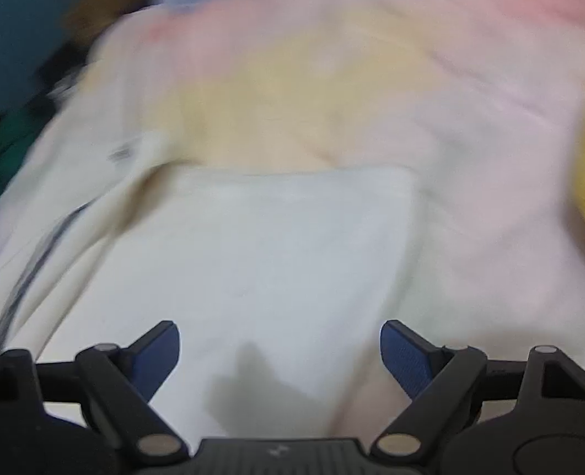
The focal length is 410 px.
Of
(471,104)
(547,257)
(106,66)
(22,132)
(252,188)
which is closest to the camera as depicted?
(547,257)

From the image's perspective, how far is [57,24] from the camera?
1.40 m

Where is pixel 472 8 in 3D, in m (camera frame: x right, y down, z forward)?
(0.174, -0.218, 0.321)

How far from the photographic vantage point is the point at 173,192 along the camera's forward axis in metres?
0.35

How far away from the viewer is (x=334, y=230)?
266 millimetres

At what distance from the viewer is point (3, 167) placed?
0.95 metres

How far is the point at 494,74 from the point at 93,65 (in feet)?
2.14

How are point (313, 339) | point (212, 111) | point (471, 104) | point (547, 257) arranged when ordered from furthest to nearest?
point (212, 111)
point (471, 104)
point (313, 339)
point (547, 257)

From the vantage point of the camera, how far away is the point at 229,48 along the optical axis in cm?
46.5

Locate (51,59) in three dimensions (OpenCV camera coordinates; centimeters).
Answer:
(-102.4, -76.0, 140.6)

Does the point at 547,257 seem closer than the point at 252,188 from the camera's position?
Yes

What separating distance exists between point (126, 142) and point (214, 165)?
0.16 meters

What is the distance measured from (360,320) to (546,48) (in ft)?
0.87

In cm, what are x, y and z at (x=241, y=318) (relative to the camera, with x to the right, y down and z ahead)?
(-3.2, 5.0, 25.2)

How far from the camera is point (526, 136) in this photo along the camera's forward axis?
9.26 inches

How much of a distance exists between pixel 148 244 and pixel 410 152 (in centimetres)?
21.6

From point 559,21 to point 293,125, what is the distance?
0.27 meters

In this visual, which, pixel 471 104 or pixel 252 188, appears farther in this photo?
pixel 252 188

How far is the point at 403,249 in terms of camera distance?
237mm

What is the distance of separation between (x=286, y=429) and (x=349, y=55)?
32.3 cm

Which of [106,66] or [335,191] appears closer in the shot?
[335,191]

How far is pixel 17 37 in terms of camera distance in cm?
127.2

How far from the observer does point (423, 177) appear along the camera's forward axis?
26.2 centimetres
